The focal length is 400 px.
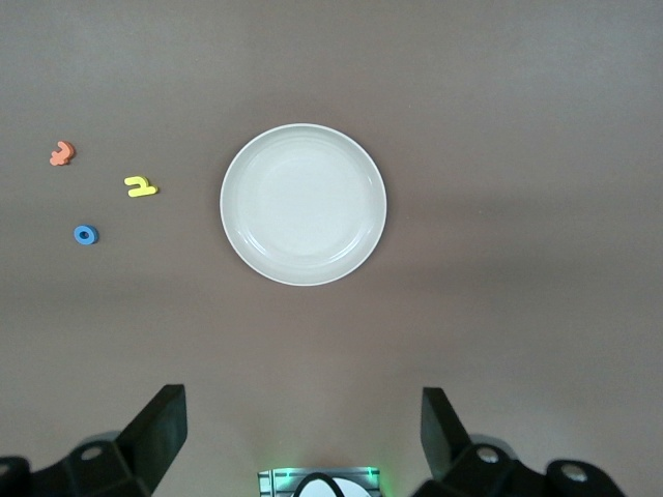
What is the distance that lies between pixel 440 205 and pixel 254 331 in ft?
0.998

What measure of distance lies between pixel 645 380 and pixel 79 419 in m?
0.864

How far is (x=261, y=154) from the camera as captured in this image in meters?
0.470

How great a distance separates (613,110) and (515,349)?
13.30 inches

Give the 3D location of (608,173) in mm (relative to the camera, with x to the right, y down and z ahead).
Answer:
(346, -97, 501)

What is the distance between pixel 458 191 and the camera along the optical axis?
0.502m

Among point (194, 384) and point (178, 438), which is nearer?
point (178, 438)

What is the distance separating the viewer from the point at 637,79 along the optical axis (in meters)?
0.466

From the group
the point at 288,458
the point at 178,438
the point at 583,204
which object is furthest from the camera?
the point at 288,458

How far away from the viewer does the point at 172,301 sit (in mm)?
542

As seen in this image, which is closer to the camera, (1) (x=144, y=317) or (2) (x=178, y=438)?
(2) (x=178, y=438)

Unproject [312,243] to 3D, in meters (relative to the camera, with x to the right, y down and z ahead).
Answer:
(-0.028, -0.008, 0.515)

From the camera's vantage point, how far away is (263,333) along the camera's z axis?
56.1 centimetres

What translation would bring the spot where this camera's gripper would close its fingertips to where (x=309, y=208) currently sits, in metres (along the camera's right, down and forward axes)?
(-0.020, -0.111, 0.336)

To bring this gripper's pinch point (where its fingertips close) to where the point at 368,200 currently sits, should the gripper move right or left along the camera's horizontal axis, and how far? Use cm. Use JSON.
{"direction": "right", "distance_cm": 5.3}

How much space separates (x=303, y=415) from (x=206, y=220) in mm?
330

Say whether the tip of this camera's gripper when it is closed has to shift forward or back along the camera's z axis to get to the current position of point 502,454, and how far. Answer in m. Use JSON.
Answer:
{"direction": "back", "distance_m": 0.060}

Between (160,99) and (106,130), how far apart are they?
76 mm

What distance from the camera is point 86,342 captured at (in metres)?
0.558

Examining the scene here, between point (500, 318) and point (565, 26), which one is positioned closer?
point (565, 26)

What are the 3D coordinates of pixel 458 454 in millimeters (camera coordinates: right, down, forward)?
(35, 57, 111)

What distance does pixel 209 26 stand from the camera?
43.4 centimetres

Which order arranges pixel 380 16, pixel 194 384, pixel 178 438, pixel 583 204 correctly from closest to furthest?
pixel 178 438, pixel 380 16, pixel 583 204, pixel 194 384

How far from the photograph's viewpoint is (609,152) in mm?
493

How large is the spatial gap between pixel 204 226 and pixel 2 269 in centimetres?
27.4

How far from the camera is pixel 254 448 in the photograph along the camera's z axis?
631 millimetres

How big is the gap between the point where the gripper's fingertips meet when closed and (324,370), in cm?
43.6
